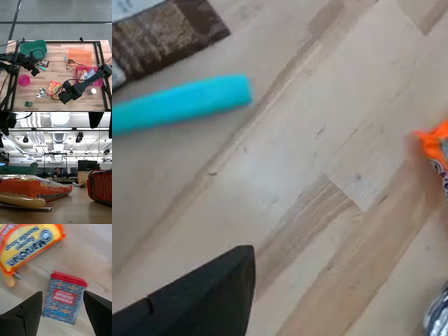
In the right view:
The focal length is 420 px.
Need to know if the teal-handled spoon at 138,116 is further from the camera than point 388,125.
nope

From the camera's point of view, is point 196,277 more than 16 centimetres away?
nope

